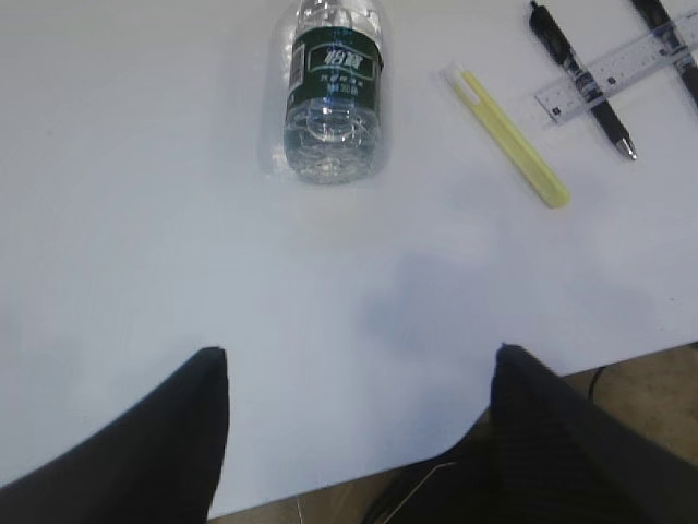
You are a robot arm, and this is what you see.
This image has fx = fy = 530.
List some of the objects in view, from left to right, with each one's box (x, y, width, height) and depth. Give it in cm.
1. clear plastic water bottle: [285, 0, 98, 184]; 31.6 cm
2. yellow highlighter: [445, 64, 125, 145]; 35.9 cm
3. black pen: [530, 1, 107, 159]; 40.6 cm
4. clear plastic ruler: [534, 8, 164, 115]; 39.4 cm
5. black pen: [631, 0, 67, 104]; 40.7 cm

